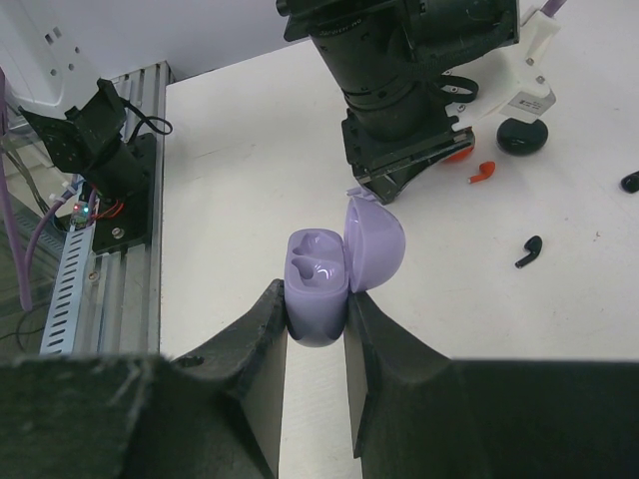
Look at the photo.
Q: From the camera's point of view, is the point at column 348, row 93 more than 7.1 inches away?
A: yes
Q: From this vantage point, how far off is the point at column 600, row 244, in inches? Reply in plain English.
A: Depth: 13.1 inches.
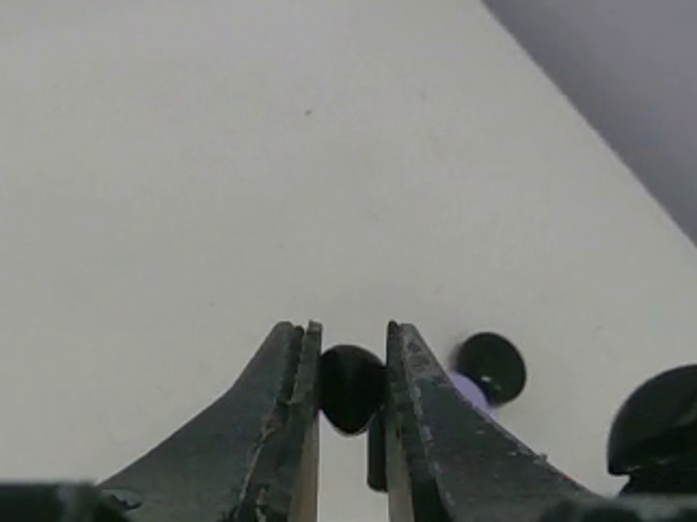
Q: From the camera's point of view, is the point at column 72, row 111 more than 10 inches away?
A: yes
Q: From this vantage point, how far off is the point at column 637, row 149, in inches? Reply in plain English.
A: Depth: 31.1 inches.
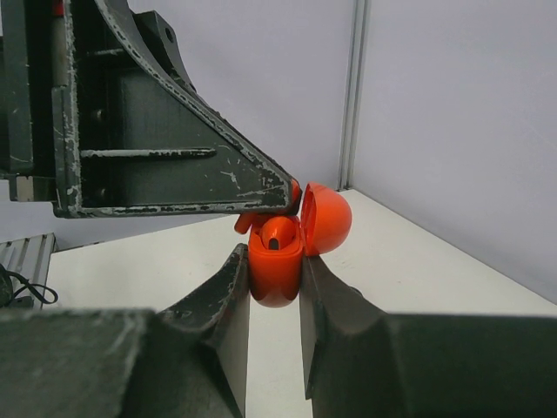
Q: From the camera's point of view, is the point at column 207, row 68 more than 20 inches away?
A: yes
Q: From this vantage point, how far off is the point at column 392, row 247, in inches? Reply in plain English.
A: Depth: 25.8 inches.
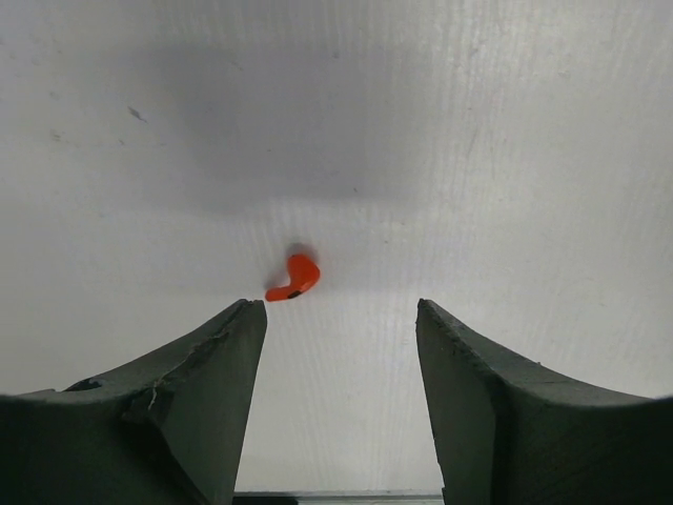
Q: From the camera's point of view, is the point at column 251, row 350 more than 4 inches away?
A: yes
Q: From this vantage point, how far off is the point at column 534, row 170, in inches? Reply in plain English.
A: Depth: 6.5 inches.
